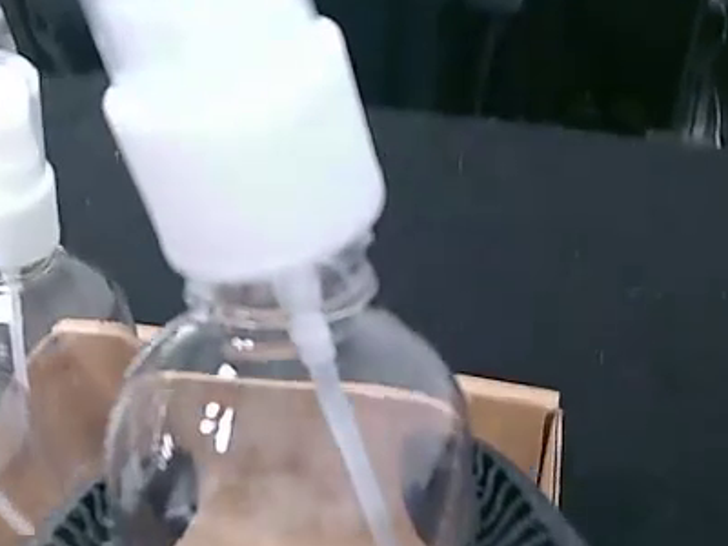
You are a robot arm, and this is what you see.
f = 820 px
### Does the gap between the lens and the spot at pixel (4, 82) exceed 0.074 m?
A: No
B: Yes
B

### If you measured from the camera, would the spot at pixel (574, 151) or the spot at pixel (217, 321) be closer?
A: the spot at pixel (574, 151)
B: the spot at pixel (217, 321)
B

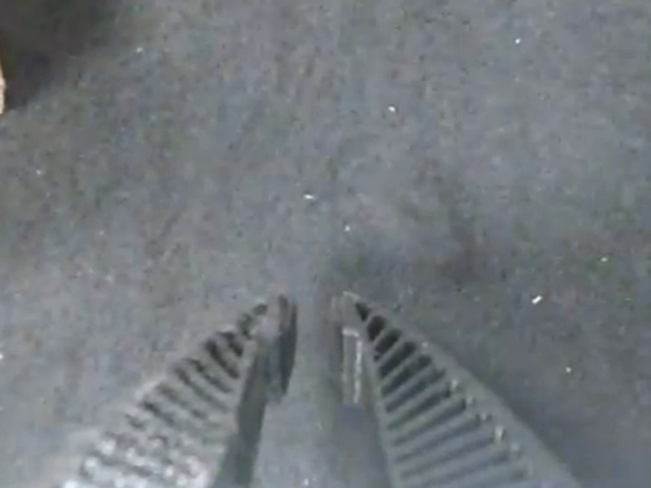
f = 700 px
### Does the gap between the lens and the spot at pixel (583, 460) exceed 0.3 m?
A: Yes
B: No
B

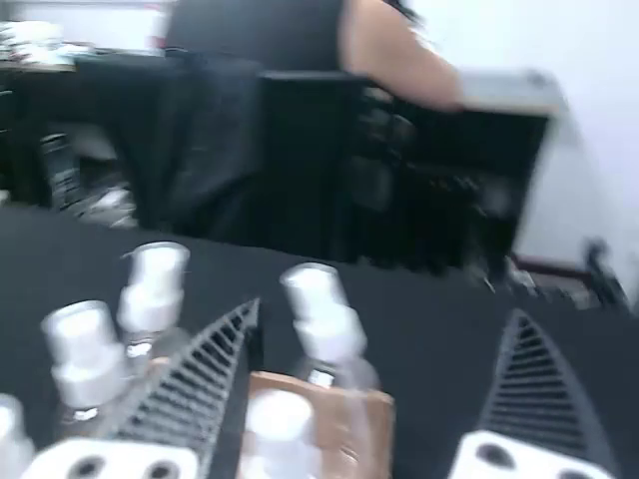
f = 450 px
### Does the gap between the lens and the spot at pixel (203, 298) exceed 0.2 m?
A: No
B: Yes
B

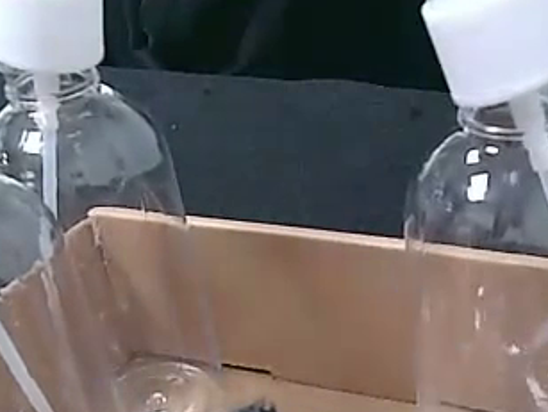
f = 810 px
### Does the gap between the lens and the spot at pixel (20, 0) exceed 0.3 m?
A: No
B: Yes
A

